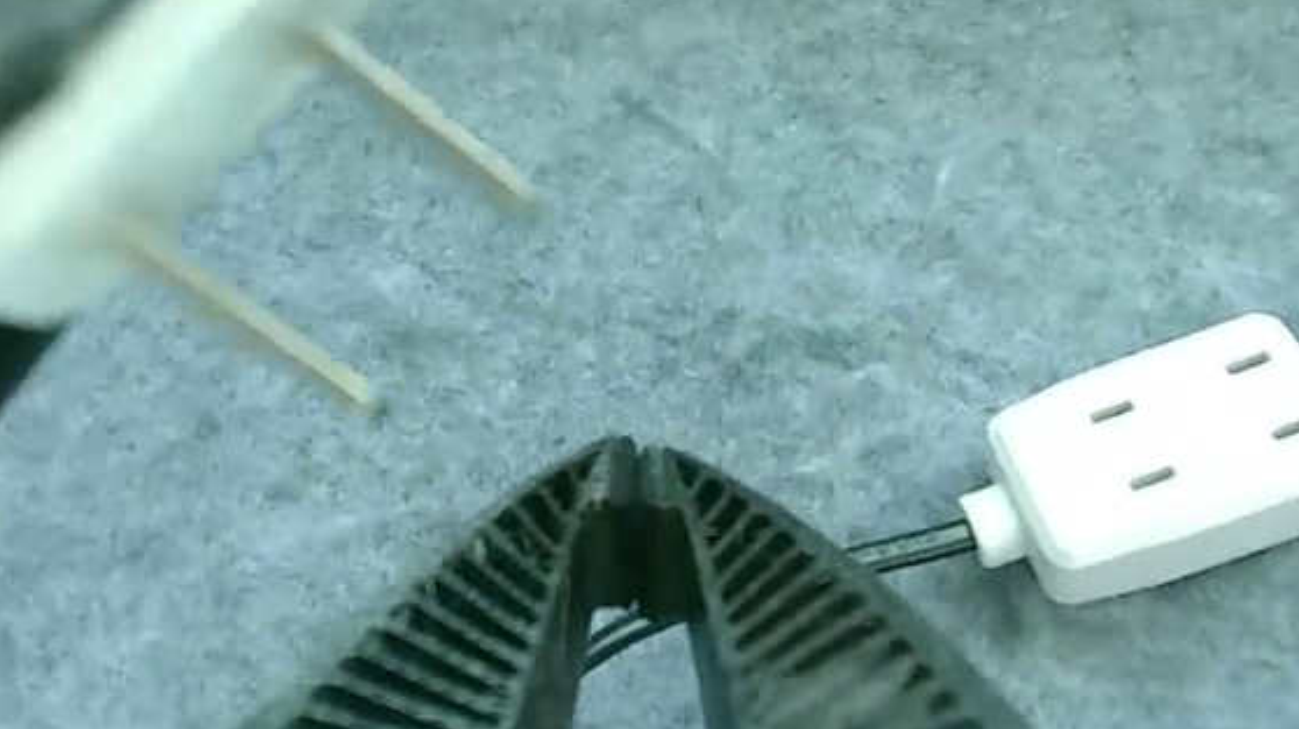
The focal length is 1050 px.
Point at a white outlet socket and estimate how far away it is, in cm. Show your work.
Pixel: (1181, 453)
Edge pixels: (1128, 357), (1201, 571)
Apparent span = sqrt((1201 - 1128)^2 + (571 - 357)^2) = 226 px
True span ≈ 3.3 cm
Distance = focal length * true span / apparent span = 1050 * 3.3 / 226 = 15.3 cm
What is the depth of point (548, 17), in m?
0.257
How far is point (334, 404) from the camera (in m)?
0.218
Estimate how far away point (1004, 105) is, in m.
0.213
